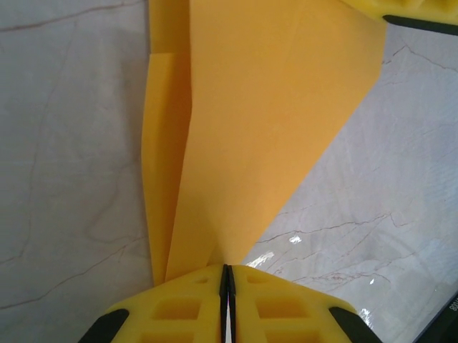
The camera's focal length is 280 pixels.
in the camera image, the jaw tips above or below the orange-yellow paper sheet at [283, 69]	below
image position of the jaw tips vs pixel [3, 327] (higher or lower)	higher
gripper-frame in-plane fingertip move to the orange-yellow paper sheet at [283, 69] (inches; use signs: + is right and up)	[0.7, 2.5]
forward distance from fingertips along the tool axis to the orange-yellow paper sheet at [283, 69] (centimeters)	2.4
